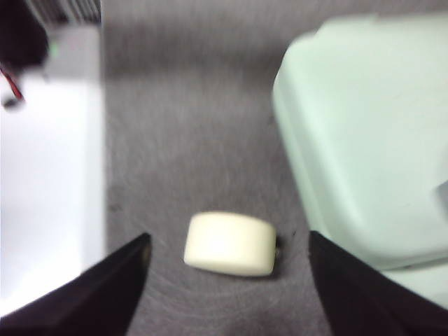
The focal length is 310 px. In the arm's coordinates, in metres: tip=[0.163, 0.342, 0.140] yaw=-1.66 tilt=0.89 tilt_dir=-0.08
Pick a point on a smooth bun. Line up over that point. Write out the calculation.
Smooth bun: pixel (230, 244)
Where the gripper would land: (229, 290)
Error right in the image ≈ 0.001 m
Error up in the image ≈ 0.022 m
Image right, in the arm's axes = (cos(yaw), sin(yaw)) = (cos(-1.66), sin(-1.66)) = (-0.089, -0.996)
Image up, in the arm's axes = (-sin(yaw), cos(yaw)) = (0.996, -0.089)
Move = error right × image right + error up × image up = 0.001 × (-0.089, -0.996) + 0.022 × (0.996, -0.089) = (0.022, -0.003) m
Target = tip + move = (0.163, 0.342) + (0.022, -0.003) = (0.185, 0.339) m
Distance to move = √(0.022² + (-0.003)²) = 0.022 m
Lined up before the move (within 0.02 m)? 0.022 ≥ 0.02, so no
